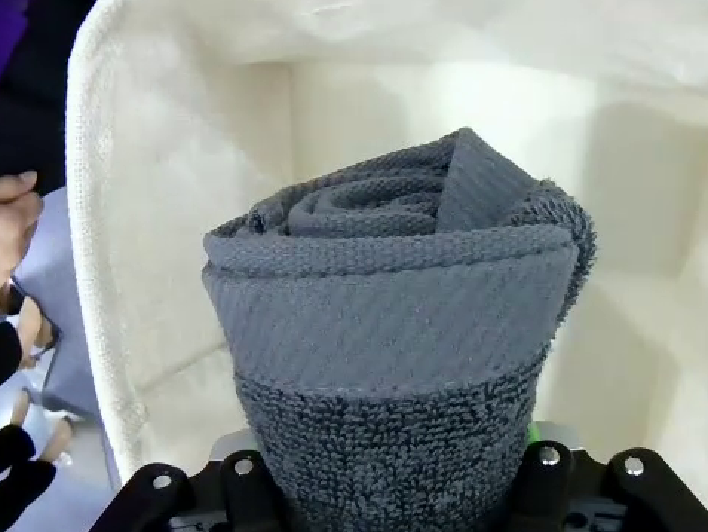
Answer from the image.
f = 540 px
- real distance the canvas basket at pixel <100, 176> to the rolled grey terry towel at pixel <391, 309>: 11 cm
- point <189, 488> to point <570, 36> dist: 16 cm
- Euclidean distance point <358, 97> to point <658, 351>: 19 cm
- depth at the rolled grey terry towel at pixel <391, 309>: 8 cm
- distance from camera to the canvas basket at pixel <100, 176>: 14 cm
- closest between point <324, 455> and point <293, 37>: point <324, 455>
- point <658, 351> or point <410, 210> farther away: point <658, 351>
